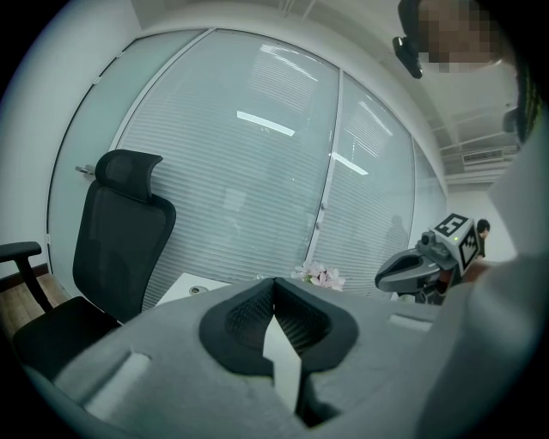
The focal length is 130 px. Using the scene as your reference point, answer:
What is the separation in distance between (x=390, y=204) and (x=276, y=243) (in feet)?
2.985

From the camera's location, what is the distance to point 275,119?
0.532m

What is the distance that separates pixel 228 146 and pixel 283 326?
0.606 meters

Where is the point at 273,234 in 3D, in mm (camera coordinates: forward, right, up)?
(568, -4, -68)

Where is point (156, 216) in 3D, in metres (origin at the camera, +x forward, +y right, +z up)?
(0.339, -0.385, 0.007)

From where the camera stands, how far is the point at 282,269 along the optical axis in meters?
0.589

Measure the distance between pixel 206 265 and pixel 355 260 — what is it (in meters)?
0.817

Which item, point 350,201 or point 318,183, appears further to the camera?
point 350,201

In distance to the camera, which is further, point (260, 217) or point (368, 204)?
point (368, 204)

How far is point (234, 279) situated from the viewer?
538 mm

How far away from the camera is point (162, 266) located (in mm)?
453

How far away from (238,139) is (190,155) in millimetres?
217

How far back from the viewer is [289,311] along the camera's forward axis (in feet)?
0.258

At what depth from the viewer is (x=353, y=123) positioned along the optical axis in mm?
652

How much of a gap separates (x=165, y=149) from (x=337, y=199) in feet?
2.824

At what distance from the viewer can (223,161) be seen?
49.5 cm

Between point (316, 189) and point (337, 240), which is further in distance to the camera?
point (337, 240)

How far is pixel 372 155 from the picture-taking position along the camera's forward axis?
27.67 inches

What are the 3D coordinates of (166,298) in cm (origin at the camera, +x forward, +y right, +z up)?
(26.5, -29.9, -22.0)

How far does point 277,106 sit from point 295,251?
2.407 ft

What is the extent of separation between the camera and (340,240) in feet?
2.174
